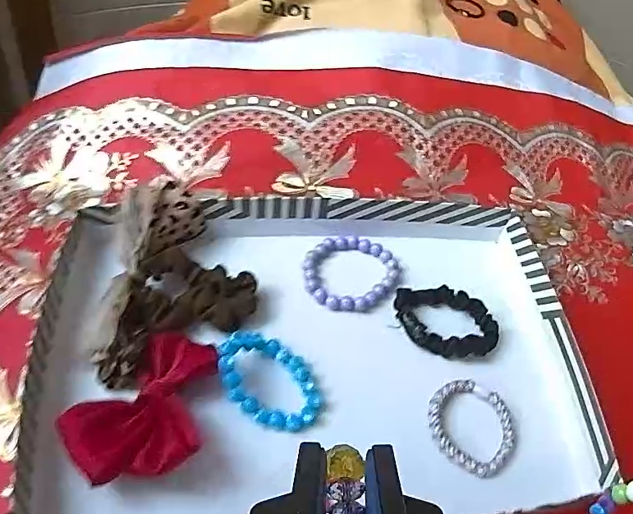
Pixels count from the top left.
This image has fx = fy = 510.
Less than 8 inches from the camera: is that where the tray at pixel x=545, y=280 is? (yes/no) no
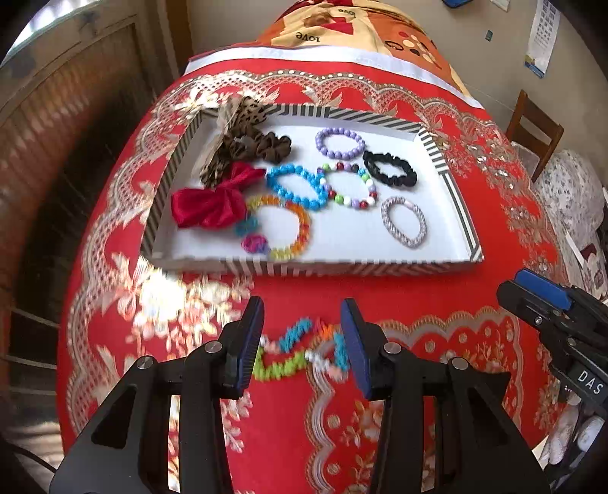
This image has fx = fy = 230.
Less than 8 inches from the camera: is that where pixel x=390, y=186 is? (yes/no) no
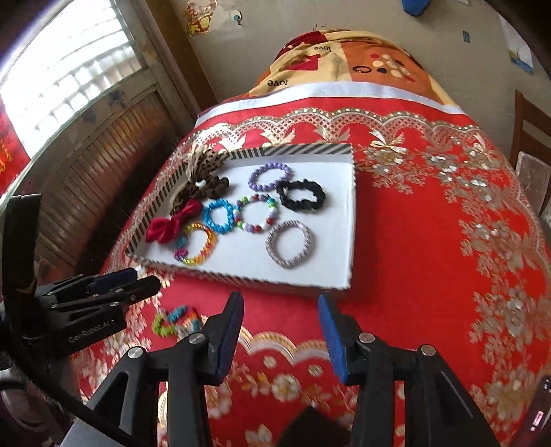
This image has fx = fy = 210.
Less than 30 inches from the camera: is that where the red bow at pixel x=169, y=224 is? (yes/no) yes
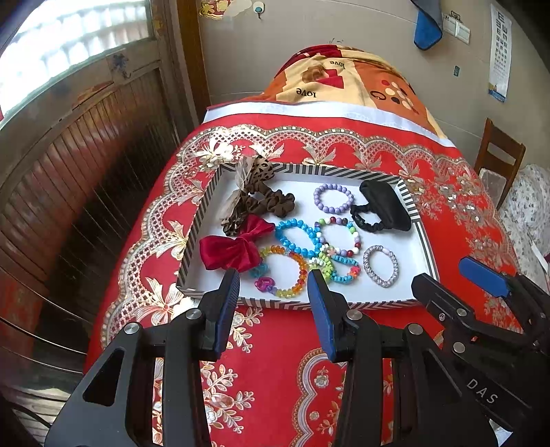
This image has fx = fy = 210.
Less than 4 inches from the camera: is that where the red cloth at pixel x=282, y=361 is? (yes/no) no
